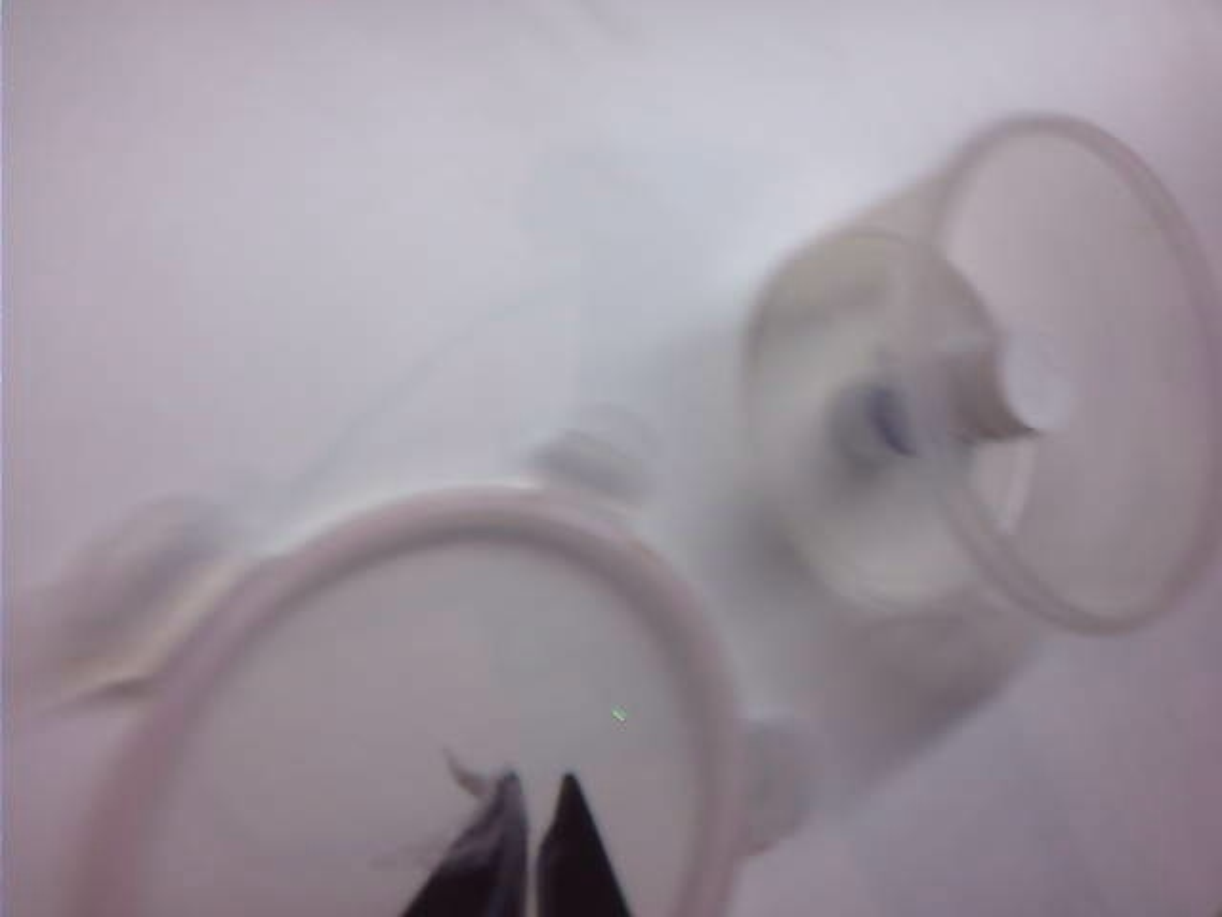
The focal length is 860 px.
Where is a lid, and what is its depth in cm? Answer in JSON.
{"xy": [493, 629], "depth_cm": 21.7}
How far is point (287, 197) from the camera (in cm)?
20.6
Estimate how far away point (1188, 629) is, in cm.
40.4
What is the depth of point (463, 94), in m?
0.235
